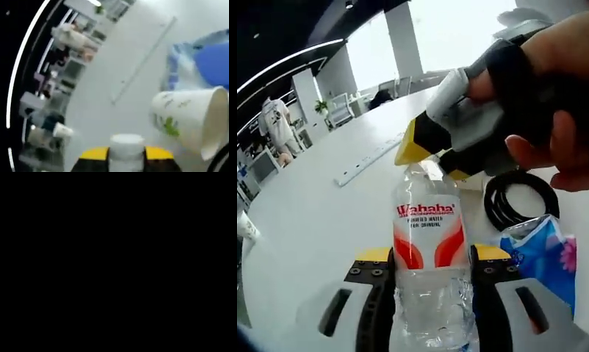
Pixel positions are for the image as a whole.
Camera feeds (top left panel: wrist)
From the viewpoint, the white table at <124, 109> is farther than the paper cup at <192, 119> by approximately 0.199 meters.
From the viewpoint, the spot at <39, 38> is farther than the spot at <127, 15> by approximately 3.281 meters.
From the viewpoint, the spot at <48, 46> is farther than the spot at <123, 126> by approximately 4.208 meters.
From the viewpoint, the spot at <133, 47> is farther than the spot at <102, 128> by approximately 0.059 meters.
